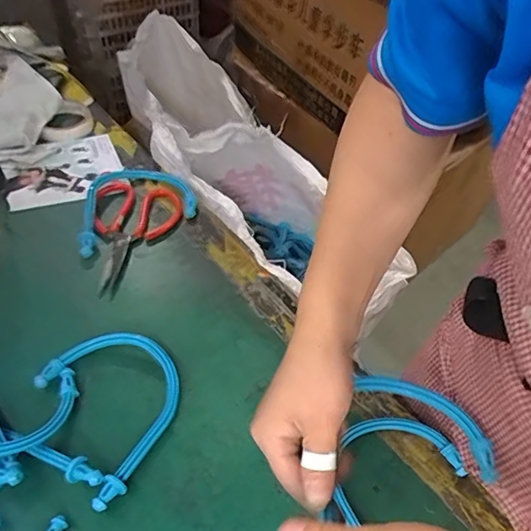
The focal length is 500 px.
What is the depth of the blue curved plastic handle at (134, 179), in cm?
66.0
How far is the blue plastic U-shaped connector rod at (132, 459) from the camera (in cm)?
48.8
